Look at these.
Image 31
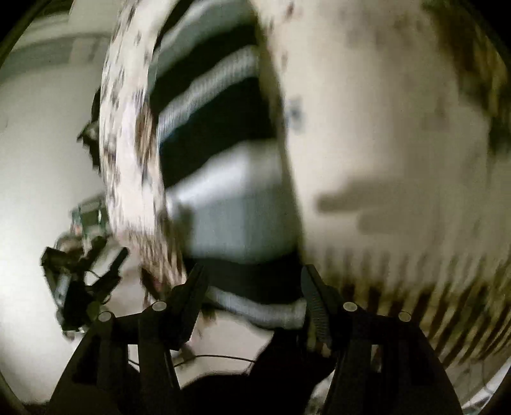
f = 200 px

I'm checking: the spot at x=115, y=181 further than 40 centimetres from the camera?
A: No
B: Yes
B

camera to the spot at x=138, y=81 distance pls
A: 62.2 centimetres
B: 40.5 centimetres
B

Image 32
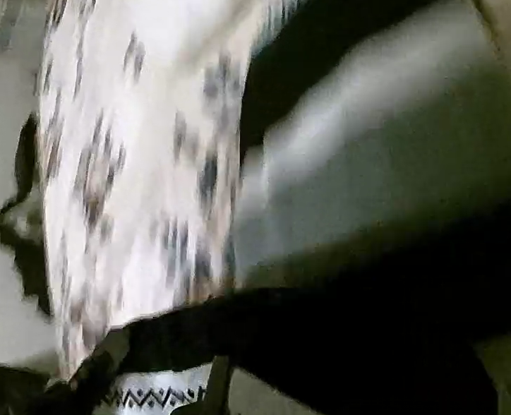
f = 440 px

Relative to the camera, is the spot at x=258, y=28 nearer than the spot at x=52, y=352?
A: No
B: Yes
B

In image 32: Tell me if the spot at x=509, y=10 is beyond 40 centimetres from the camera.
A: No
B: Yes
A

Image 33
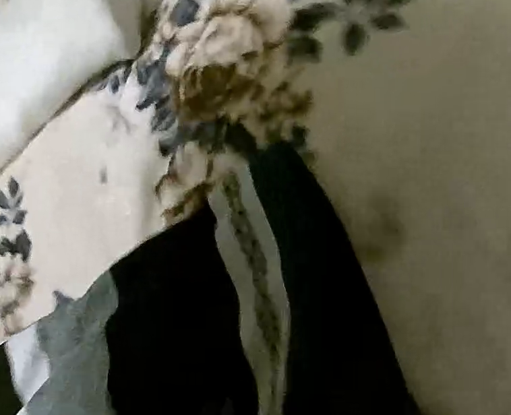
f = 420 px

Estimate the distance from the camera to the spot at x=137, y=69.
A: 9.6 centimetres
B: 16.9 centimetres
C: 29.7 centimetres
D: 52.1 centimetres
C

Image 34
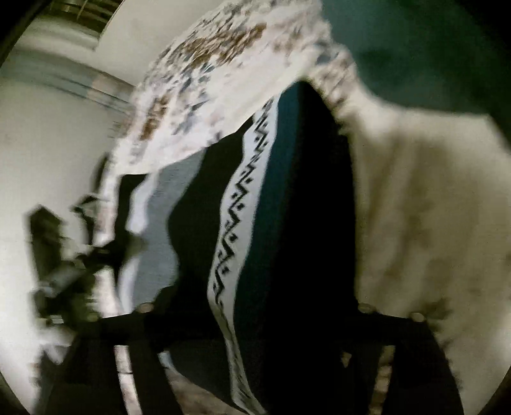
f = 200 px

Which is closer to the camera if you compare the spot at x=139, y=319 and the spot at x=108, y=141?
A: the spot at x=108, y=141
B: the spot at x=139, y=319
B

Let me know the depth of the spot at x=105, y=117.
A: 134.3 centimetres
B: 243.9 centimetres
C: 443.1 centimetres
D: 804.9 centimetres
A

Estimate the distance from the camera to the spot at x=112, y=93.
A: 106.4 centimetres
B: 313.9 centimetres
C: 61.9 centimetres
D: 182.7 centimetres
A

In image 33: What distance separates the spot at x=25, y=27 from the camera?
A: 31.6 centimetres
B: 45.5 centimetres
A

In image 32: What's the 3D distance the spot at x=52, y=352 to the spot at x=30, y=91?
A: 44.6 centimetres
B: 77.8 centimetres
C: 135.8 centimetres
C

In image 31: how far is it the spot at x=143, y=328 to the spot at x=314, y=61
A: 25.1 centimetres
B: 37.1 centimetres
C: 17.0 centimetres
A

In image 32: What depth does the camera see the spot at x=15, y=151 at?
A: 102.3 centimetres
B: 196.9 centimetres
B

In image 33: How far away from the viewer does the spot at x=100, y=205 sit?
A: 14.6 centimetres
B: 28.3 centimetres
B

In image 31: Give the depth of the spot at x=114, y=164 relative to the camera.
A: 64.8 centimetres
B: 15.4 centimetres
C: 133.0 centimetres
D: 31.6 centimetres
A

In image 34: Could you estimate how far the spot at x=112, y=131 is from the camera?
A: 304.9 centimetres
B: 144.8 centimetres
B

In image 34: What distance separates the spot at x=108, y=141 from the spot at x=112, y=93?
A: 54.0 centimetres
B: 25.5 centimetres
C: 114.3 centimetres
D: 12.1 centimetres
A

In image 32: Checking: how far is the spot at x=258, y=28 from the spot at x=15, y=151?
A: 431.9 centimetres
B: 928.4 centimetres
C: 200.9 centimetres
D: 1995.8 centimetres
C

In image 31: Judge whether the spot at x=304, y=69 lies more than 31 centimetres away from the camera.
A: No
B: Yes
A

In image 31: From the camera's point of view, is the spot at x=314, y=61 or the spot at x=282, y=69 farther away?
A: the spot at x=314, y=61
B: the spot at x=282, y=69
B

